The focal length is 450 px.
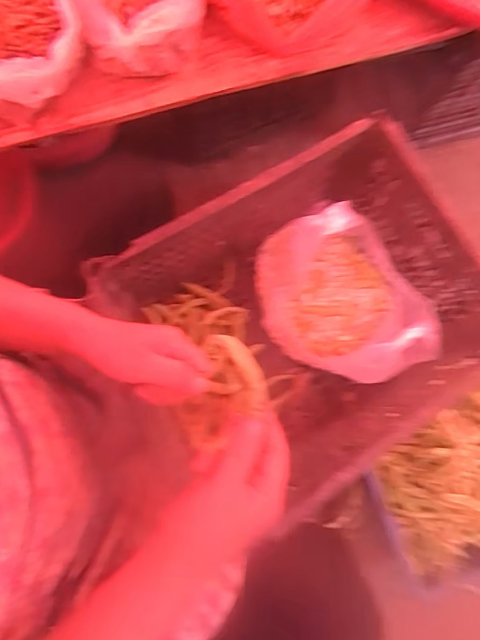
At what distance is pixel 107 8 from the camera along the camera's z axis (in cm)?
56.7

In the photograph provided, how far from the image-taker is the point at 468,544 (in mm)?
821

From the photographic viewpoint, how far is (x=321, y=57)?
24.64 inches

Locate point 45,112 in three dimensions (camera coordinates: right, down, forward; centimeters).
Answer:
(-26.5, -28.3, 57.8)

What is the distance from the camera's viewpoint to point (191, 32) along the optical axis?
581 millimetres

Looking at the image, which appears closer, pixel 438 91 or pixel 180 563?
pixel 180 563

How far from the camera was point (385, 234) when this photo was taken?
0.671m

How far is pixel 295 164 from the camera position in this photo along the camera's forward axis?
1.641ft

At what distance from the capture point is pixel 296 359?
26.37 inches

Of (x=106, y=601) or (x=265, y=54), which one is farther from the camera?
(x=265, y=54)

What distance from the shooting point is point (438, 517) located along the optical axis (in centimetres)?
81.6

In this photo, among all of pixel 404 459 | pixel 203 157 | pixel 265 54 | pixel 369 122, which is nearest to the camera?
pixel 369 122

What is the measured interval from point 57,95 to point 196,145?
45.5 cm

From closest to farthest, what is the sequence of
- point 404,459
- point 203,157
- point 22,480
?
1. point 22,480
2. point 404,459
3. point 203,157

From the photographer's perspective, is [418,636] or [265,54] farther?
[418,636]

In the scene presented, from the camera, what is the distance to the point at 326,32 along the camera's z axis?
2.016 feet

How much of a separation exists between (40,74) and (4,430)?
1.425 feet

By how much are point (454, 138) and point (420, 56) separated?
34.3 cm

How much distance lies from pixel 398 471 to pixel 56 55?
851 millimetres

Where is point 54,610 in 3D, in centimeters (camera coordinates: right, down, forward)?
(-16.4, 25.2, 41.8)

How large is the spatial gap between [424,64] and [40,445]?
3.104 ft

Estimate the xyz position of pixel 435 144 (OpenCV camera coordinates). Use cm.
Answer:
(50.0, -45.3, 111.4)

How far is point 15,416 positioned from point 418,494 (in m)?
0.698
